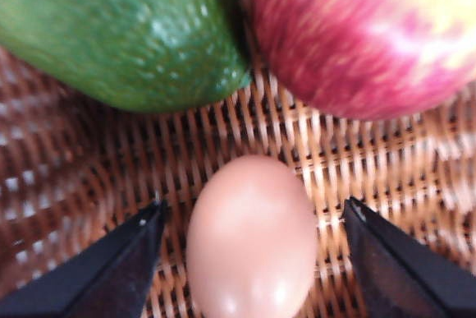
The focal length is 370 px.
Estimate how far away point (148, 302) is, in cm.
14.9
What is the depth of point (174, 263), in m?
0.148
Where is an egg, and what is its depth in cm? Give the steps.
Location: (252, 244)
Edge pixels: (187, 236), (316, 236)
Apparent span = 316 - 187 = 129 px
Real span ≈ 4.1 cm
Depth = focal length · real span / apparent span = 370 · 4.1 / 129 = 11.8 cm
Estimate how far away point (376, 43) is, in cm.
7.6
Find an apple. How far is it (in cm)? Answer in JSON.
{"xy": [380, 17], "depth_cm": 7.4}
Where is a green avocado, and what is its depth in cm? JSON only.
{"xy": [110, 7], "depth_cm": 8.7}
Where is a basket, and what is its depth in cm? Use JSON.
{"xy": [75, 163], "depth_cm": 13.1}
